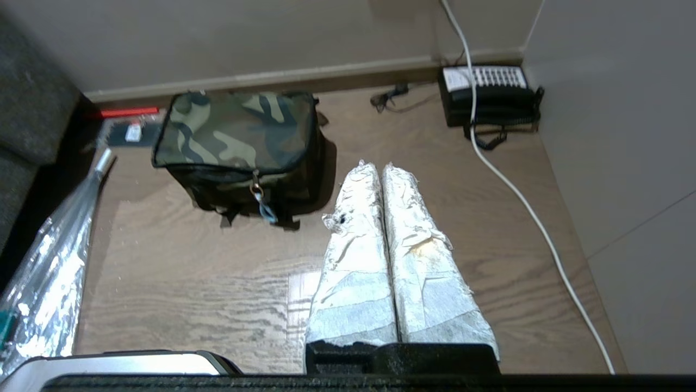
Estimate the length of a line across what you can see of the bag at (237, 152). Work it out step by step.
Actual size: about 26.6 cm
Endpoints: (237, 213), (238, 93)
Size in the image = sqrt((238 - 237)^2 + (213 - 93)^2) = 120 px
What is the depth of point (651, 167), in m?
0.519
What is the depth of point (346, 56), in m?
0.868
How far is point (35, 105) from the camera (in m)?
0.763
